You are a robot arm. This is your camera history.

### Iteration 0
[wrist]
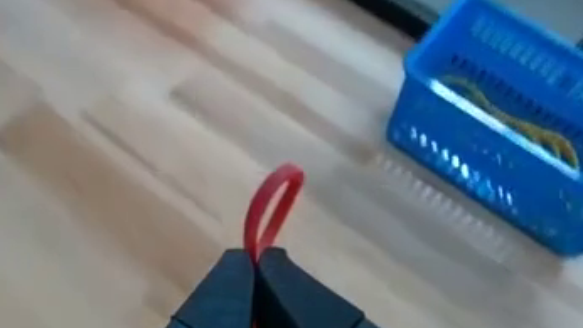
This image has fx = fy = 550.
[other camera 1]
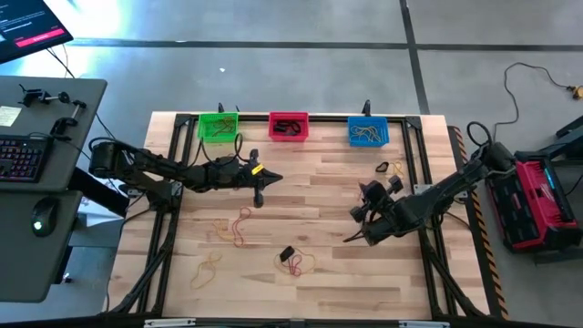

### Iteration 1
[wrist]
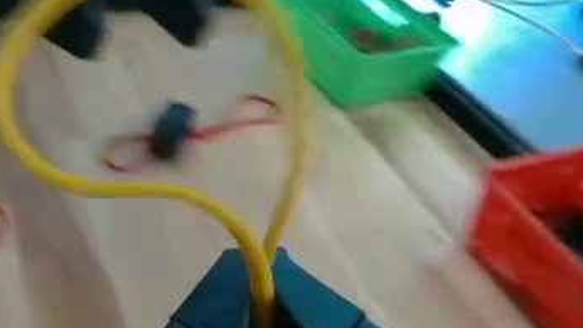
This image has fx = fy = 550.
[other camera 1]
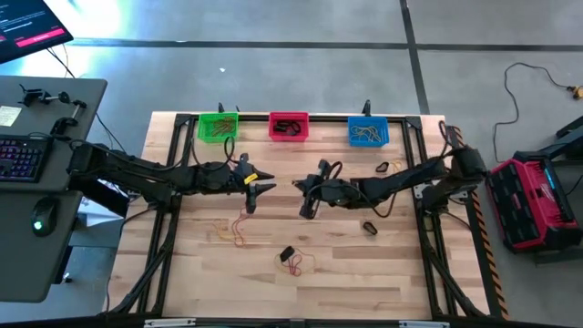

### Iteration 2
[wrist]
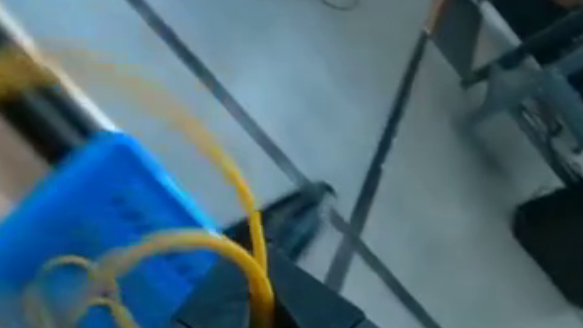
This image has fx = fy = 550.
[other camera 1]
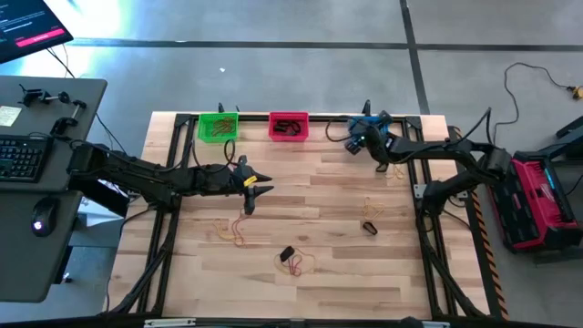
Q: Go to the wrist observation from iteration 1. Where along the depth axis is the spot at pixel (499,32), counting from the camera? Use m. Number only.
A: 2.908
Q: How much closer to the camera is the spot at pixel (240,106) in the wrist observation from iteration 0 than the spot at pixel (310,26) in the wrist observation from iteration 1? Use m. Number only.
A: 0.134
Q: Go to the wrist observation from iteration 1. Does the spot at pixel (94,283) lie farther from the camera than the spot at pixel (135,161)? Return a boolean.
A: false
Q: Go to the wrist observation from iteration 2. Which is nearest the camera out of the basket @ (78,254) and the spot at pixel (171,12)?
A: basket @ (78,254)
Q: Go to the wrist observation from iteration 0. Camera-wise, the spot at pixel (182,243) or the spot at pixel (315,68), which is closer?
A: spot at pixel (182,243)
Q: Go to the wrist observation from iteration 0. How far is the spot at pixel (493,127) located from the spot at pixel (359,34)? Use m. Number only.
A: 0.144
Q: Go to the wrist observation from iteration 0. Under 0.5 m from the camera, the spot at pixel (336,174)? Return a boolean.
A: true
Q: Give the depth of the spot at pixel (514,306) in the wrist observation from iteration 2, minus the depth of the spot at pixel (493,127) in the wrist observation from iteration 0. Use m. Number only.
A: 2.361
